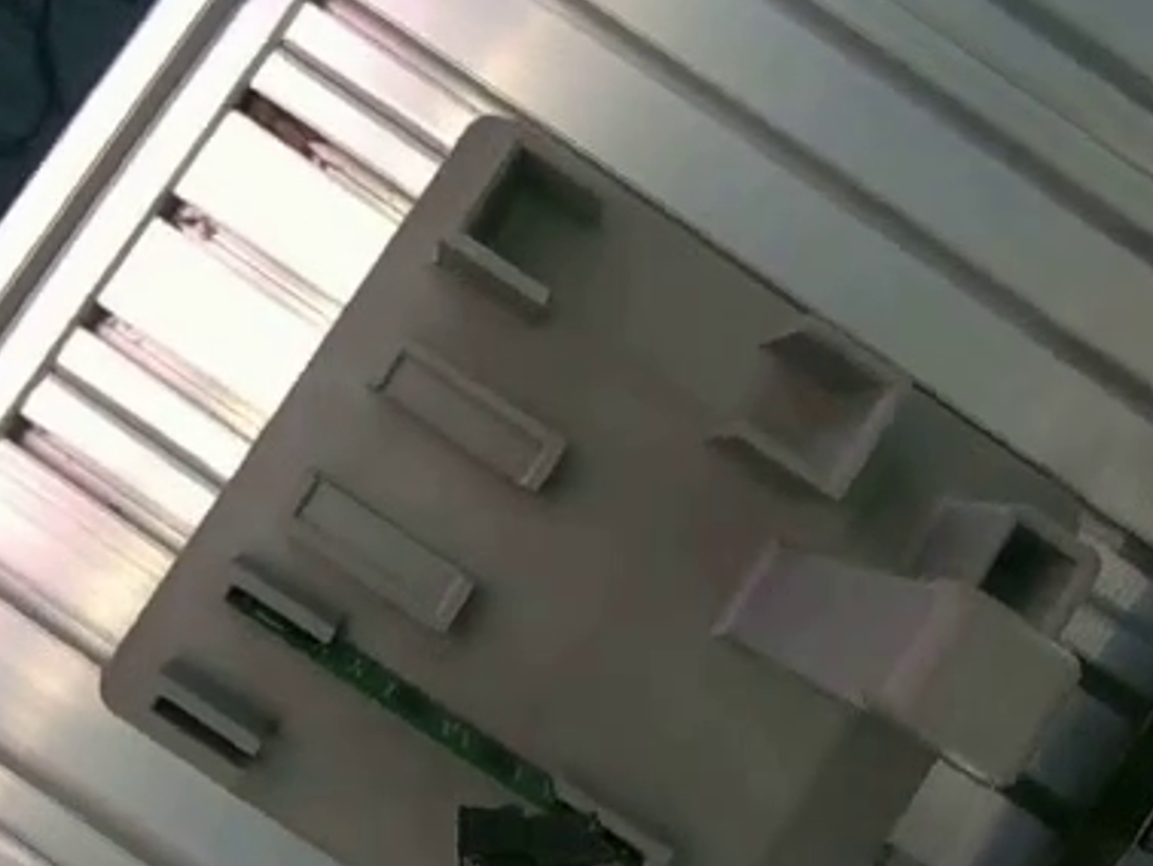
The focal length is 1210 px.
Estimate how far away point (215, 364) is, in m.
0.36
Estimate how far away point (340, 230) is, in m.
0.36
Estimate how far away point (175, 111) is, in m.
0.36
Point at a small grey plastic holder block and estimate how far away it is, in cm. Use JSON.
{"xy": [825, 404], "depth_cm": 34.8}
